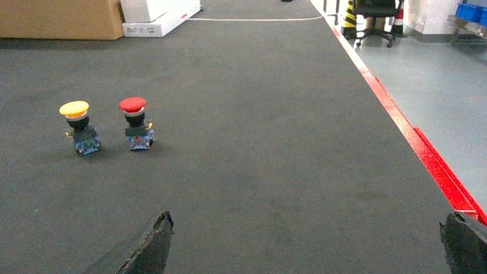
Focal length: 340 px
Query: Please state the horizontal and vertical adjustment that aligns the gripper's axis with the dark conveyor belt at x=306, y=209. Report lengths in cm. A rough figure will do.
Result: Shift 3 cm to the right and 21 cm down.
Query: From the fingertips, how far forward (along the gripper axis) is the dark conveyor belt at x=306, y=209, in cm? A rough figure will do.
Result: Around 25 cm forward.
